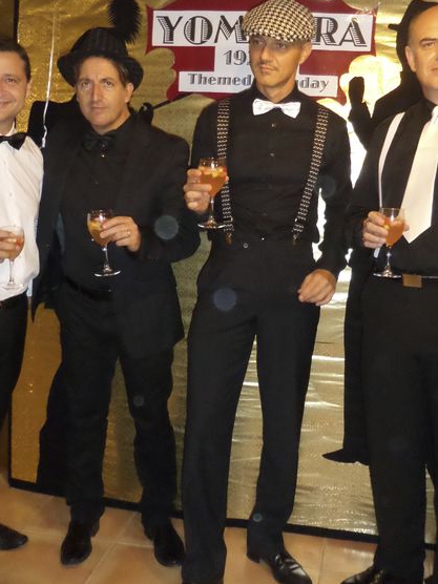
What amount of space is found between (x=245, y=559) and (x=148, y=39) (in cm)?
225

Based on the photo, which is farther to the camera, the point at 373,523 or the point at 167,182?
the point at 373,523

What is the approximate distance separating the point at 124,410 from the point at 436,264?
5.40ft

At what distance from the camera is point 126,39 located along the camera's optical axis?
2.97m

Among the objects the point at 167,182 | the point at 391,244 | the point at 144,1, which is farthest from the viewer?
the point at 144,1

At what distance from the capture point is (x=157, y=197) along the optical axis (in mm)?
2458

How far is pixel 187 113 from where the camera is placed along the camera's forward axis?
9.77 ft

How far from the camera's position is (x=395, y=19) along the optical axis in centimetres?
275

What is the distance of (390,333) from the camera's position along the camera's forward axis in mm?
2184

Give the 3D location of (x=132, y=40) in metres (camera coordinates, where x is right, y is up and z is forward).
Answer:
(-0.39, 1.13, 2.98)

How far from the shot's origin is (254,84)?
2.38 m

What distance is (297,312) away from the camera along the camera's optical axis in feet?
7.61

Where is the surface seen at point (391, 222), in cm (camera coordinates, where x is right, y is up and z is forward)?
(52, 21, 201)

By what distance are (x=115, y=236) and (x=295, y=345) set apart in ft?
2.35

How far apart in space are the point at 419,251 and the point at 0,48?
1540 mm

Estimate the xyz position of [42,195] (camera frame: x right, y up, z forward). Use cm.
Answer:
(-65, 36, 249)

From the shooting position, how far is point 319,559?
2.83m

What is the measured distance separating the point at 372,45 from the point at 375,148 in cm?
69

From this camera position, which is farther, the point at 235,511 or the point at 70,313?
the point at 235,511

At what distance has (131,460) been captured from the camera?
3.17 metres

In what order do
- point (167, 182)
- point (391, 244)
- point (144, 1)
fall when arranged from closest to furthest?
point (391, 244) < point (167, 182) < point (144, 1)

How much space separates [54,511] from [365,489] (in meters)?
1.40
